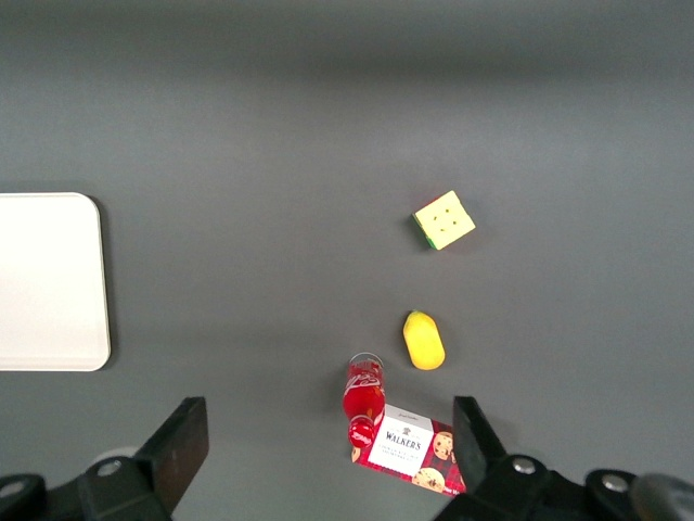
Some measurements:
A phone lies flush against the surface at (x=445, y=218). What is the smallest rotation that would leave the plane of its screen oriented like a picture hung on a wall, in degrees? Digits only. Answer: 88
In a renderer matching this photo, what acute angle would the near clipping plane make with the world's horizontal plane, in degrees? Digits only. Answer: 7
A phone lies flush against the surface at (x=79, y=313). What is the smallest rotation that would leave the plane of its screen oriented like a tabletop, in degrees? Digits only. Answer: 1
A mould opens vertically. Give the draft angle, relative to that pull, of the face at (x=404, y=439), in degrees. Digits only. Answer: 86
